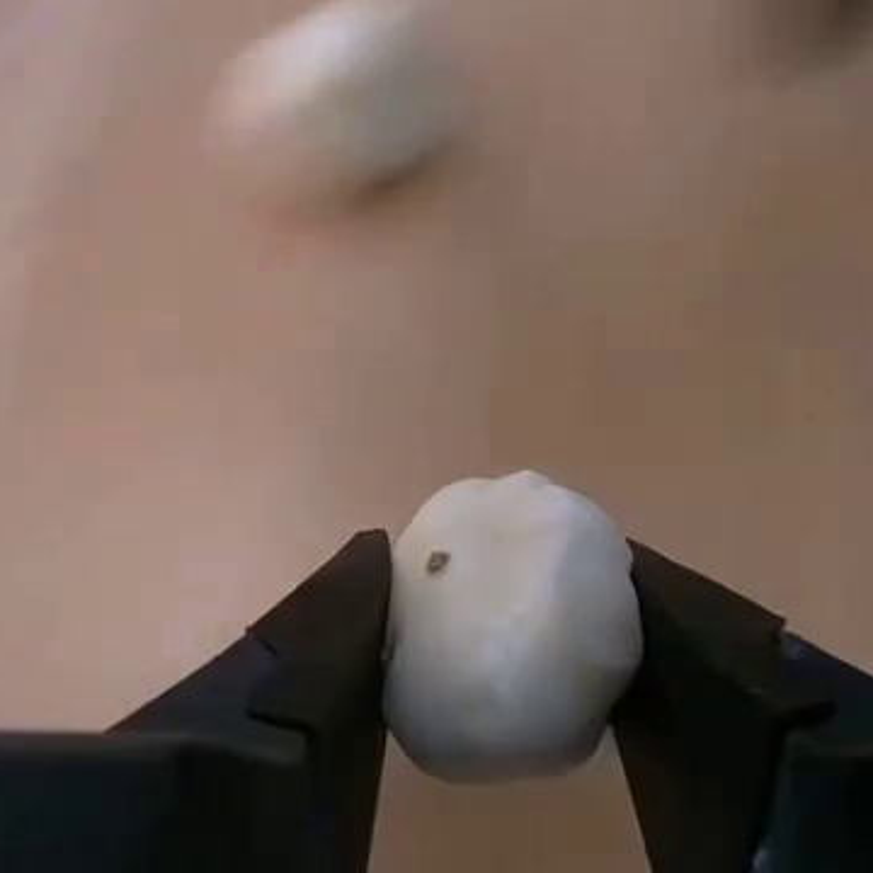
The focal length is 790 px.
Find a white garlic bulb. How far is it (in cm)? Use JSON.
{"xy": [517, 638], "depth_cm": 7.8}
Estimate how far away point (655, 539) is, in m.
0.15
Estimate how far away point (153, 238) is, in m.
0.16
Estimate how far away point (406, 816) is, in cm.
13.1
